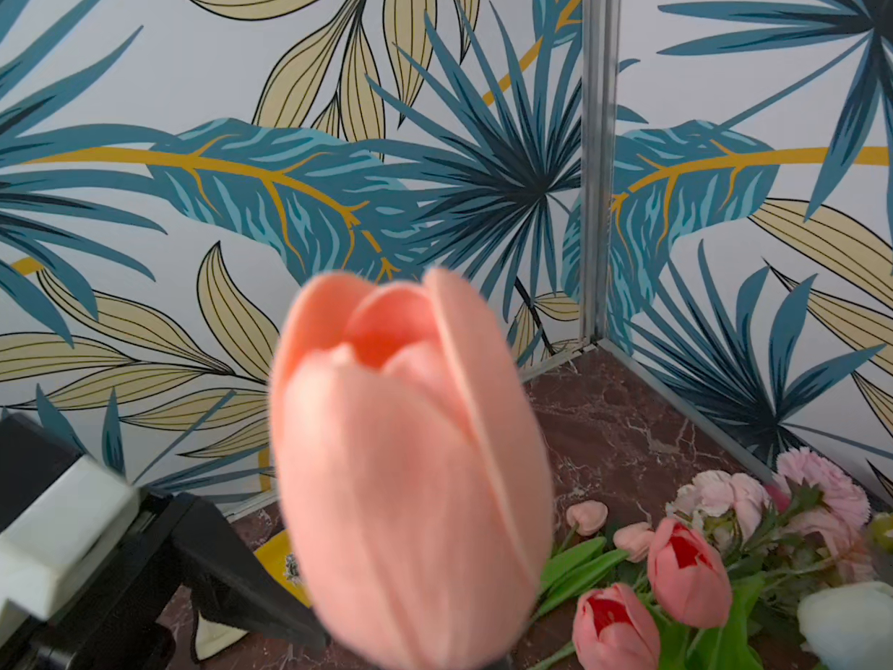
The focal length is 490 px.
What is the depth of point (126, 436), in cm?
62.2
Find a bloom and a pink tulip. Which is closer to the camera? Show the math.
Bloom: at (802, 467), depth: about 44.9 cm
Pink tulip: at (614, 624), depth: about 20.2 cm
Depths: 20.2 < 44.9
Closer to the camera: pink tulip
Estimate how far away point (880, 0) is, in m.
0.387
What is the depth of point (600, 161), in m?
0.716
